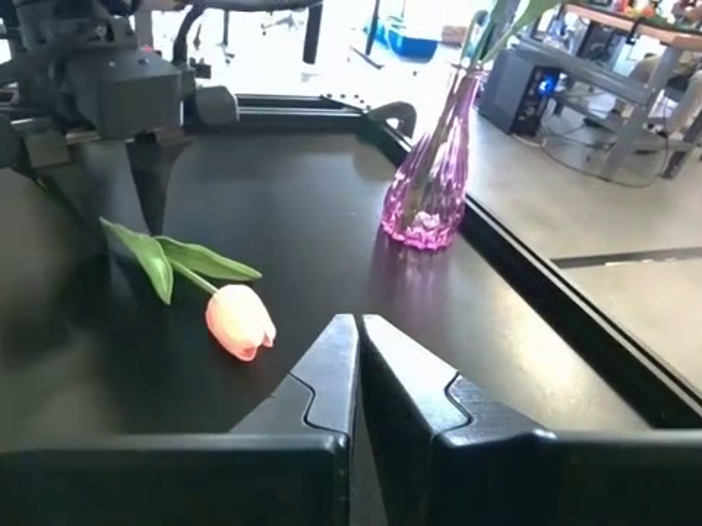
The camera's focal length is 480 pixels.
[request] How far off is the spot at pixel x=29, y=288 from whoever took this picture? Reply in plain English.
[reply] The spot at pixel x=29, y=288 lies at roughly 0.282 meters from the camera.
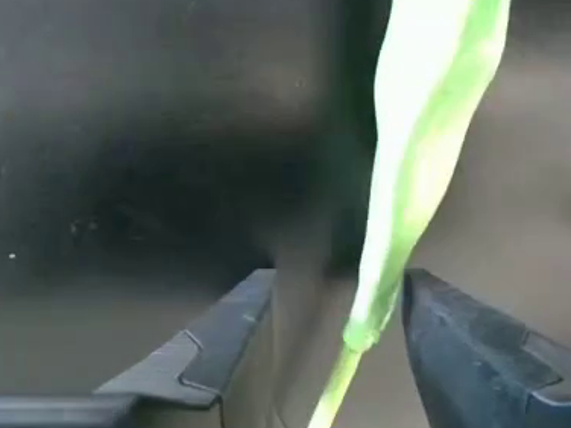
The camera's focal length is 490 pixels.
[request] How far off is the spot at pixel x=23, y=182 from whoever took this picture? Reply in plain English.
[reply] The spot at pixel x=23, y=182 lies at roughly 0.096 meters from the camera.
